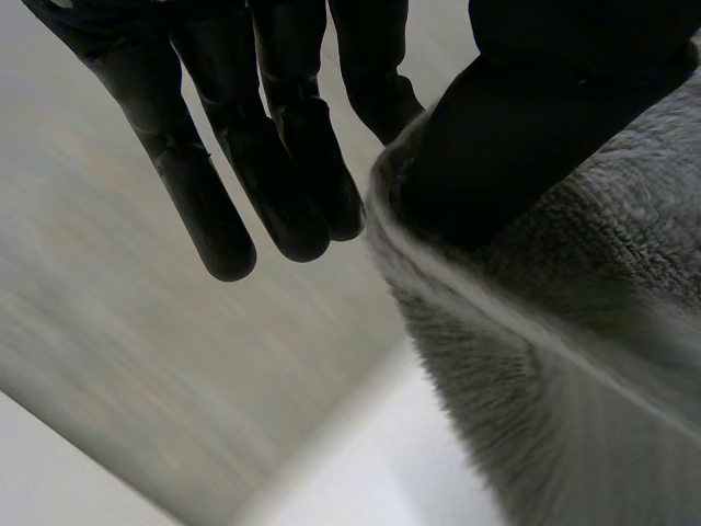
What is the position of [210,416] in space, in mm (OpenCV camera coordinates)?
(-183, 195, 556)

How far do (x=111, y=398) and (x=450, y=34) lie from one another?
2.100ft

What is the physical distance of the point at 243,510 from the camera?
1.876 feet

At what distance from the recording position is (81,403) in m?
0.519

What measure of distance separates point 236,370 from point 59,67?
1.330ft

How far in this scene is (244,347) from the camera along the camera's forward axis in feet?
1.823

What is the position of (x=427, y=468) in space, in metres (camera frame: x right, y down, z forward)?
(0.076, 0.203, 0.430)

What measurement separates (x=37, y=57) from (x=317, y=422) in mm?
547

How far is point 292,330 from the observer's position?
1.861 ft

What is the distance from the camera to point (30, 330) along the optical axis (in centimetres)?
49.8

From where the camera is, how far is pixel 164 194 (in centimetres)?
51.3

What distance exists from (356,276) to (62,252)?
0.353m

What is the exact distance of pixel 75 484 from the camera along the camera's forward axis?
19.83 inches

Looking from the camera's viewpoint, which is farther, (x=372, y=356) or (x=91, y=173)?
(x=372, y=356)

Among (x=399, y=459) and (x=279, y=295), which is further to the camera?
(x=279, y=295)

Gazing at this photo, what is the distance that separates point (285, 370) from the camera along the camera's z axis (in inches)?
22.49

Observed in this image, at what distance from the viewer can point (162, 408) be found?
54.1cm

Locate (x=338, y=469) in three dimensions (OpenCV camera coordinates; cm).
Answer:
(-1.5, 24.1, 50.9)

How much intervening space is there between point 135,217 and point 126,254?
0.151 feet

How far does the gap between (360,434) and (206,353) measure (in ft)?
0.719
